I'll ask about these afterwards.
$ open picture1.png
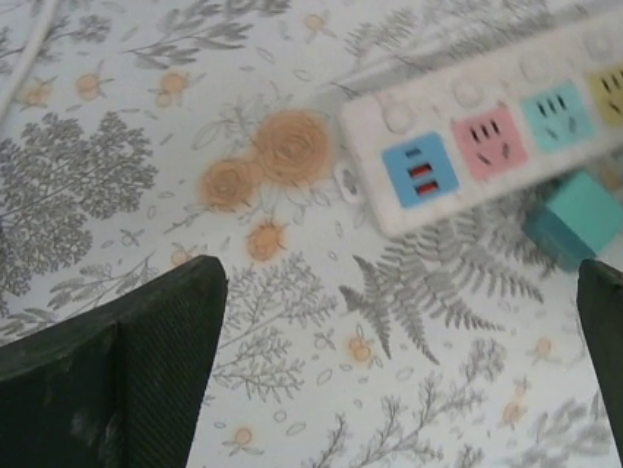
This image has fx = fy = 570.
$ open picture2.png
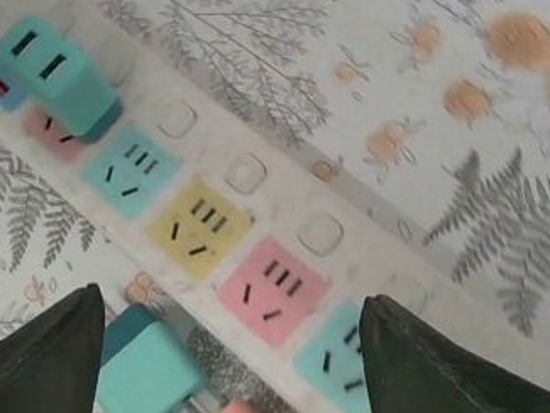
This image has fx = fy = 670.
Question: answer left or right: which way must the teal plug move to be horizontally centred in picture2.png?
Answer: right

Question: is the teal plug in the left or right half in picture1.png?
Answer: right

